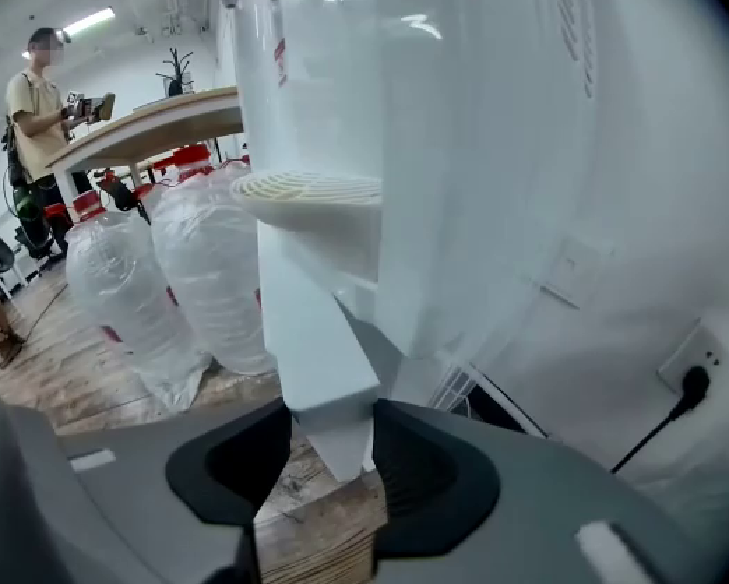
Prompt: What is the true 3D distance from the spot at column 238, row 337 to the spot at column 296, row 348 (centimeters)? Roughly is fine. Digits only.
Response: 40

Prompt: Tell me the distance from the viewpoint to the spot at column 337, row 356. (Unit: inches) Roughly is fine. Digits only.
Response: 4

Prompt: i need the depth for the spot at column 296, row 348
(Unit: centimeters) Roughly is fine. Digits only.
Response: 9

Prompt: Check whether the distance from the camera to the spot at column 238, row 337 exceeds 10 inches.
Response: yep

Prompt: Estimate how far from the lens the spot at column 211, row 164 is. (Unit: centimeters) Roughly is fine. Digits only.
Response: 27

